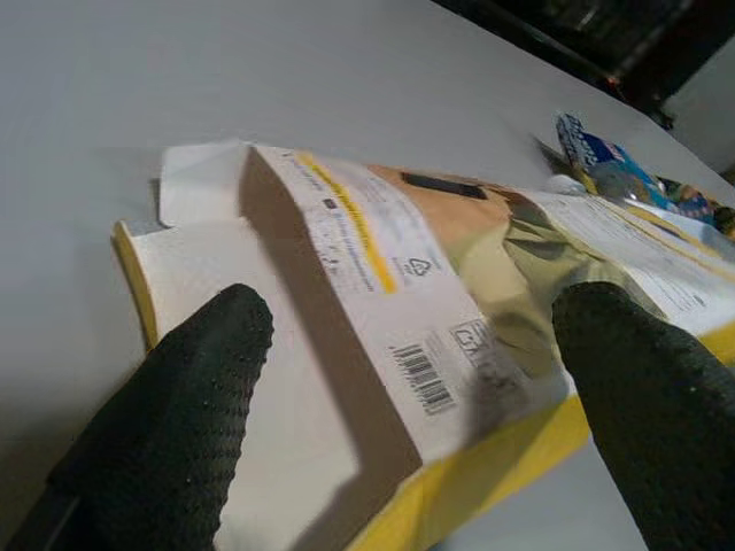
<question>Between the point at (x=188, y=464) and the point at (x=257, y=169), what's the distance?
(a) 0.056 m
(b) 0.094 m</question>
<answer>b</answer>
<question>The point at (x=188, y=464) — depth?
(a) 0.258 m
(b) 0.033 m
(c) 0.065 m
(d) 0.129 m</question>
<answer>c</answer>
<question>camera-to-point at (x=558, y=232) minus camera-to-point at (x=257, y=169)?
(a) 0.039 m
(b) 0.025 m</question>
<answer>b</answer>
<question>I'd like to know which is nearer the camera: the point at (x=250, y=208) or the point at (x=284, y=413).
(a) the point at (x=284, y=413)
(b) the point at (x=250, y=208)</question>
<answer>a</answer>
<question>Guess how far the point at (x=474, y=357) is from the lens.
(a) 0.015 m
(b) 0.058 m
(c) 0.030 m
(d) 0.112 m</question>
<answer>d</answer>
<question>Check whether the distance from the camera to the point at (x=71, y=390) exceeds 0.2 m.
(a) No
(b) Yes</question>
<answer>a</answer>
